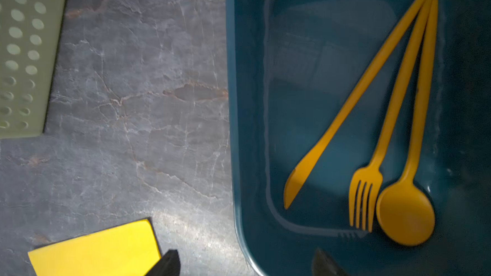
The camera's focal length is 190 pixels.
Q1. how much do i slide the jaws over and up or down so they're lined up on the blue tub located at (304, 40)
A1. Right 54 mm and up 96 mm.

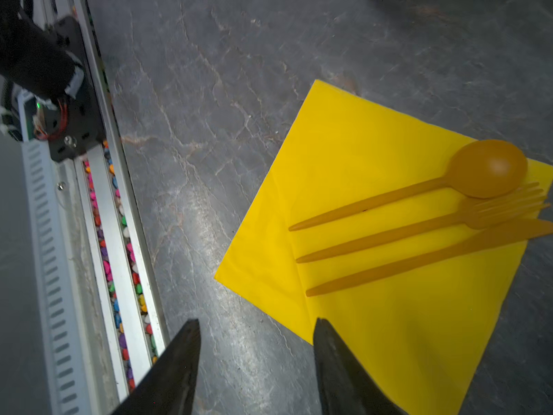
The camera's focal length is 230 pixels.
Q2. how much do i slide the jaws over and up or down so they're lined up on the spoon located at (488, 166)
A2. Right 177 mm and up 30 mm.

